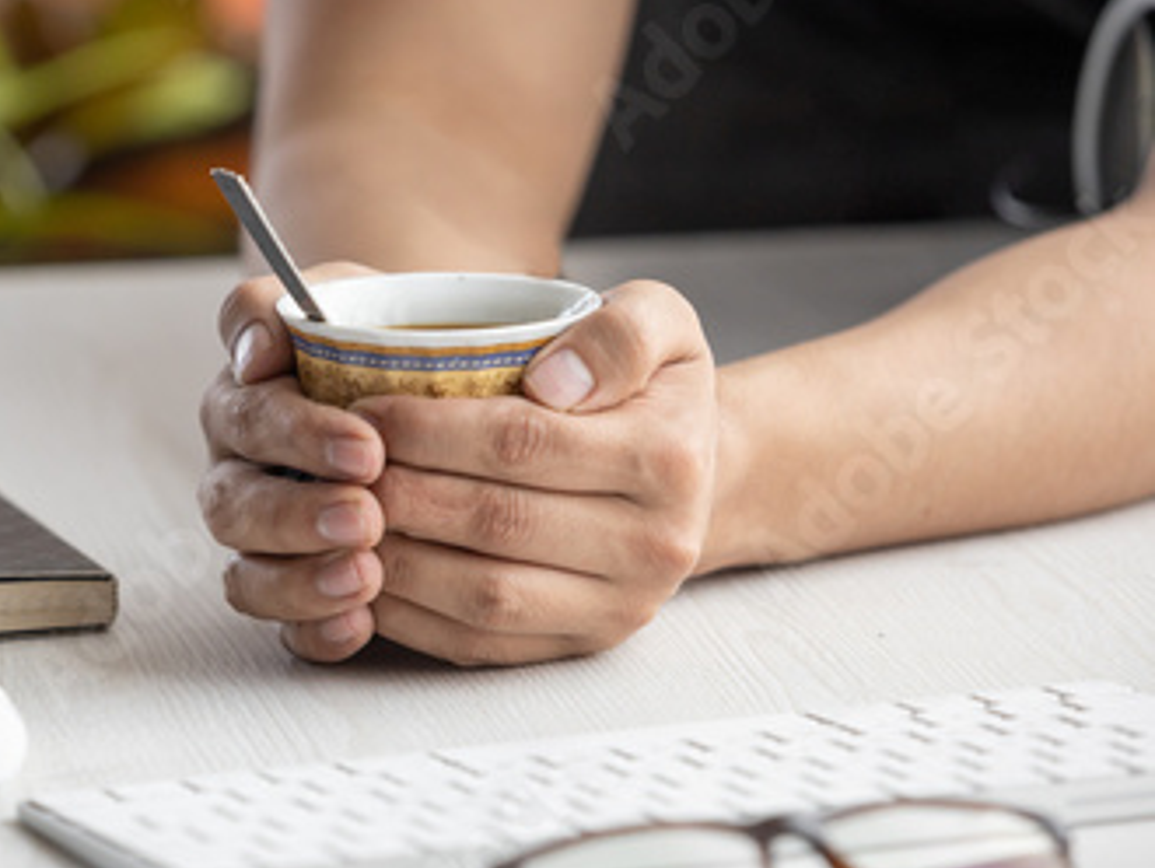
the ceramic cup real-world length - 8.4 cm
